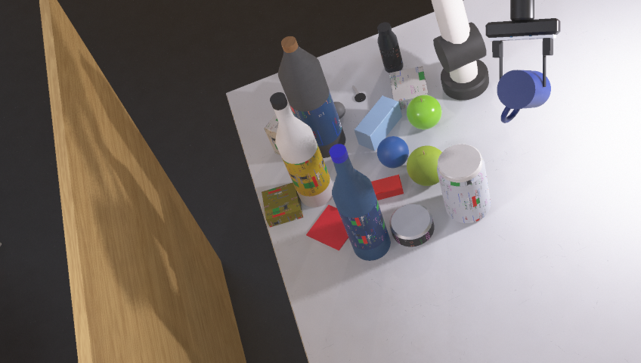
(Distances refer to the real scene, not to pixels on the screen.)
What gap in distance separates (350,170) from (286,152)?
0.654ft

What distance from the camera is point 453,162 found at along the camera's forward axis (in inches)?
63.82

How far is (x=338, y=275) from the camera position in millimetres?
1712

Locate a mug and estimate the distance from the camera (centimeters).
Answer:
(521, 91), 148.8 centimeters

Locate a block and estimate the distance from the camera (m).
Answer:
[378, 122], 1.857 m

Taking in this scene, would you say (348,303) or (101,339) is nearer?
(101,339)

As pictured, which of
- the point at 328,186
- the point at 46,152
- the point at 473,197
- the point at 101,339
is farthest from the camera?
the point at 46,152

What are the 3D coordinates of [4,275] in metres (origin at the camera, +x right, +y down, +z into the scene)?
(-1.005, 0.299, 2.768)

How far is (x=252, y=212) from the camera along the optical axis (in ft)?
8.77

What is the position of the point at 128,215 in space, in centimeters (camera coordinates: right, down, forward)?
(-37.6, 6.6, 170.8)

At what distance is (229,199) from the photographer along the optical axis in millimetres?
2730

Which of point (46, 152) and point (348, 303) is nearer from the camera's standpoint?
point (348, 303)

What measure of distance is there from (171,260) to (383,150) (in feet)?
1.76

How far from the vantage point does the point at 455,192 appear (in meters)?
1.63

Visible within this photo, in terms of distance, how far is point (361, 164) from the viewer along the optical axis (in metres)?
1.87

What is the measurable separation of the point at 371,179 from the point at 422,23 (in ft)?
1.54

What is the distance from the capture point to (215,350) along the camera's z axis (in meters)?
2.03

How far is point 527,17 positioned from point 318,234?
23.55 inches

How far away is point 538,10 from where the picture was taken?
201.1 centimetres
